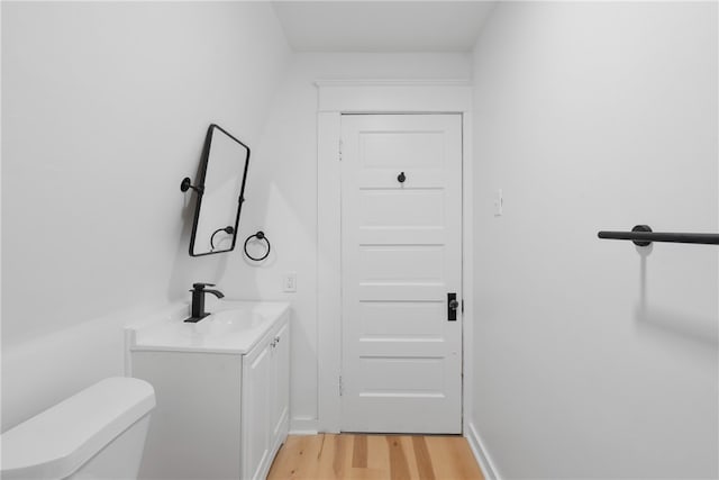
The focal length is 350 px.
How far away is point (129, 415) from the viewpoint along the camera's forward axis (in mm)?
975

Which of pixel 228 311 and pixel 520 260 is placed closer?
pixel 520 260

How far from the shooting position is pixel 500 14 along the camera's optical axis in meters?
1.75

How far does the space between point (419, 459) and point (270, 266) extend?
56.8 inches

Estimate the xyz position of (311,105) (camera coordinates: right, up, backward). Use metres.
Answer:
(-0.31, 0.86, -2.26)

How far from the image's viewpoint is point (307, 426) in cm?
227

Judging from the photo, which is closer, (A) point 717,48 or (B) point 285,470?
(A) point 717,48

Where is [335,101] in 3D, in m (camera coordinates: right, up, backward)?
(-0.15, 0.88, -2.23)

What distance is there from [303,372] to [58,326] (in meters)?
1.44

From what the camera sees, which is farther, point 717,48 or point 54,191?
point 54,191

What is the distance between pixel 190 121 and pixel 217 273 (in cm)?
103

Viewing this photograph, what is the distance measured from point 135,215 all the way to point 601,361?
1.61m

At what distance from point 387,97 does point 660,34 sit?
158 cm

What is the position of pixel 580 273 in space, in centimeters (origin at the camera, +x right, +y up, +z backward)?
(69, -11, -111)

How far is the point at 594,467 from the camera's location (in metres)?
1.05

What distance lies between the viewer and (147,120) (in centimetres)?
120

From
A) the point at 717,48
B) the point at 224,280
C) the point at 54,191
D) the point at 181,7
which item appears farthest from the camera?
the point at 224,280

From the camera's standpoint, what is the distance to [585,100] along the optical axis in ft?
3.51

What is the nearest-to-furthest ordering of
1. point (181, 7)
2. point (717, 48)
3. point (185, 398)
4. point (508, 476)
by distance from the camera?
point (717, 48)
point (181, 7)
point (185, 398)
point (508, 476)

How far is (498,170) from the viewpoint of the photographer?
5.91 feet

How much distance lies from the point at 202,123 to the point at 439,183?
4.57 ft

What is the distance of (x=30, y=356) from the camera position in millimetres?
1008

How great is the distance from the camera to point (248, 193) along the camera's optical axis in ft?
7.41
